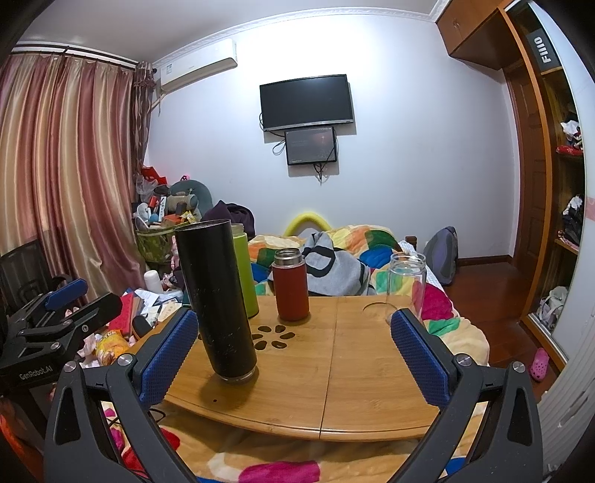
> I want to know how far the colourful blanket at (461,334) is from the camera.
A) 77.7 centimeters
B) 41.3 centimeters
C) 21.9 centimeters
B
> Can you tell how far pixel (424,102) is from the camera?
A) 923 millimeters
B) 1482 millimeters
B
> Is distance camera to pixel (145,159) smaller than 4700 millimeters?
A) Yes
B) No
A
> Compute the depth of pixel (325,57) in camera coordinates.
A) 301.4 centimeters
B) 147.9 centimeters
B
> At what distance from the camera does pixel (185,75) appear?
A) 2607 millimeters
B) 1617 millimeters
B
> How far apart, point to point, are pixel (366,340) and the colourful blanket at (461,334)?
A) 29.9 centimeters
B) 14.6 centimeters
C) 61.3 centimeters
A
